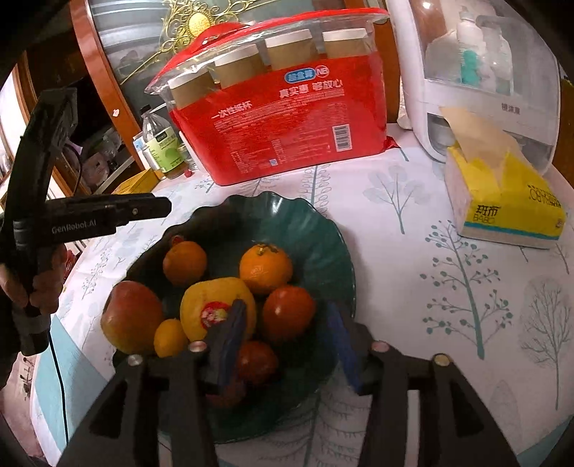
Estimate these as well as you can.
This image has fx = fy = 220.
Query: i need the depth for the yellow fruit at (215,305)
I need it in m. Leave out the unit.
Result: 0.121
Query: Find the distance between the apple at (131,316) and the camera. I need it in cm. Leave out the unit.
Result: 13.6
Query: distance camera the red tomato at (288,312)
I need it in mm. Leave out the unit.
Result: 134
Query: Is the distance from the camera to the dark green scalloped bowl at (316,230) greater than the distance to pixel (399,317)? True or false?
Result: True
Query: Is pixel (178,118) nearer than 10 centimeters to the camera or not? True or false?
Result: False
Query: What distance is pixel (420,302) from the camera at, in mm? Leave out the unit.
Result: 137
